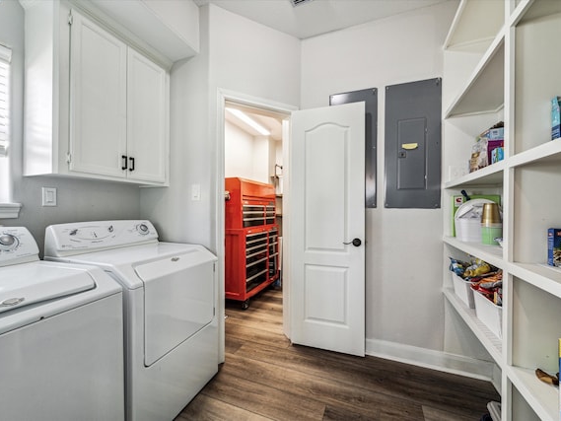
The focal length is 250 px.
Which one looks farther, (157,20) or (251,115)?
(251,115)

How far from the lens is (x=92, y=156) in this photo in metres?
1.48

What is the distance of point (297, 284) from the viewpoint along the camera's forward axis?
7.31 ft

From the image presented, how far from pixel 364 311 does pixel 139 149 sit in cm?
218

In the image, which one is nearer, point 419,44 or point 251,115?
point 419,44

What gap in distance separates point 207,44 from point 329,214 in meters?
1.68

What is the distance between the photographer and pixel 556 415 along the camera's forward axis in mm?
719

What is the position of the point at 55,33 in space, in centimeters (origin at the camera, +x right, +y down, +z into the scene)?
(-123, -97, 131)

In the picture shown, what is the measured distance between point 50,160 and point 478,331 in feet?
7.82

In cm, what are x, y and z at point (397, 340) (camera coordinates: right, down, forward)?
(96, 107, 207)

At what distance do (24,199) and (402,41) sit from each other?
2903 millimetres

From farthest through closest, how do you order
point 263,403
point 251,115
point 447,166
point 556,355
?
point 251,115
point 447,166
point 263,403
point 556,355

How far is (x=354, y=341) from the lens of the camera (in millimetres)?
2082

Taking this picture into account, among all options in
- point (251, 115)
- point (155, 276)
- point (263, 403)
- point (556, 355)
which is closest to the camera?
point (556, 355)

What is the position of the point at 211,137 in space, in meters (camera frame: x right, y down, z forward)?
(-0.55, -0.57, 1.92)

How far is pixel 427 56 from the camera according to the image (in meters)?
2.00

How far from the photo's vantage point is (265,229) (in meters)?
3.75

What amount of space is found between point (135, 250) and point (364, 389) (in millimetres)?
1809

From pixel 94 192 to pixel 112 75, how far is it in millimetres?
827

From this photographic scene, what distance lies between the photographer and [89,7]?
57.2 inches

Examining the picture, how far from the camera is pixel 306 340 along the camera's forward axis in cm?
220

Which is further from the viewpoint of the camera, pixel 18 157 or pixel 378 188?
pixel 378 188

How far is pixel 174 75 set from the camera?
206 cm
